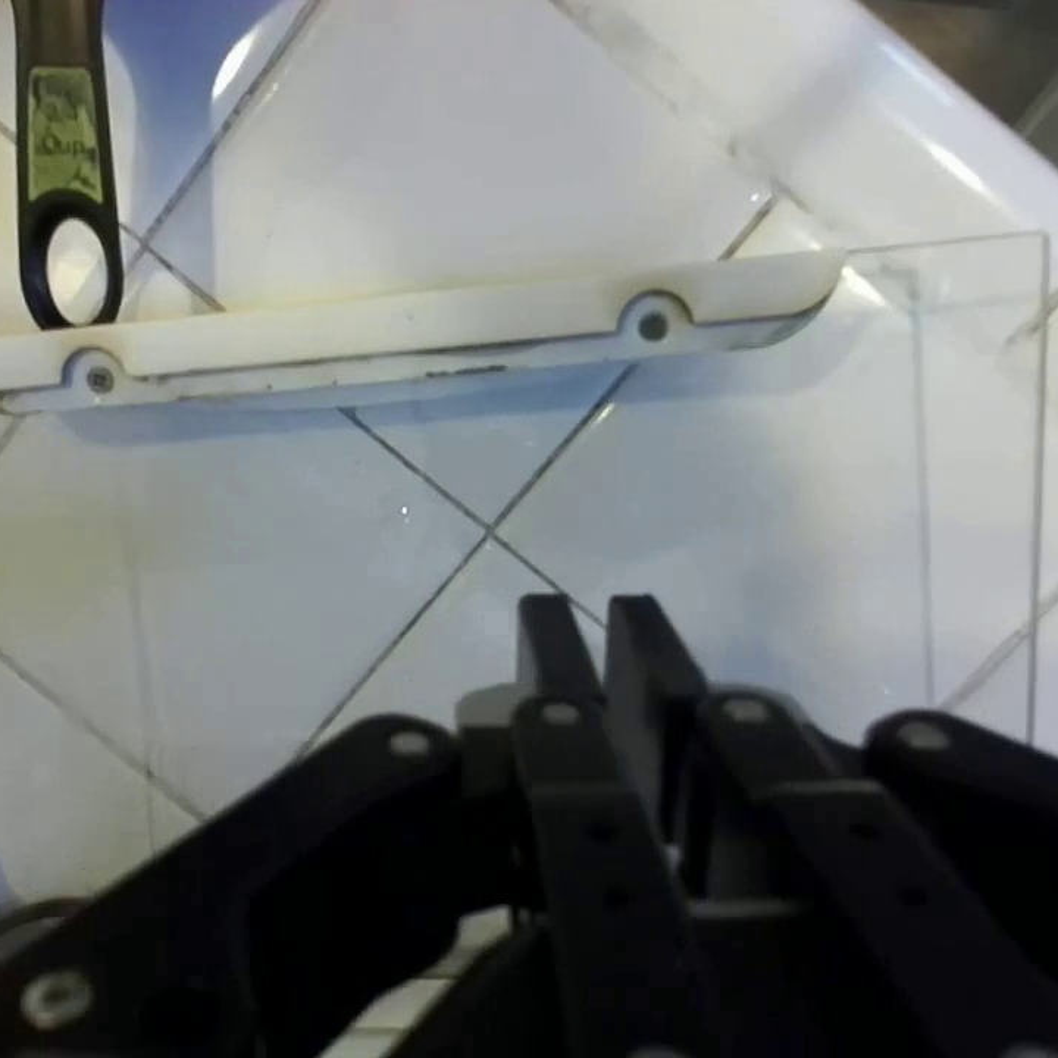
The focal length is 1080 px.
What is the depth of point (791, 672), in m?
0.254
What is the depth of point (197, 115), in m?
0.255
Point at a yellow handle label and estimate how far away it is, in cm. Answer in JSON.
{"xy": [60, 105], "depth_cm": 22.3}
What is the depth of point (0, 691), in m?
0.286
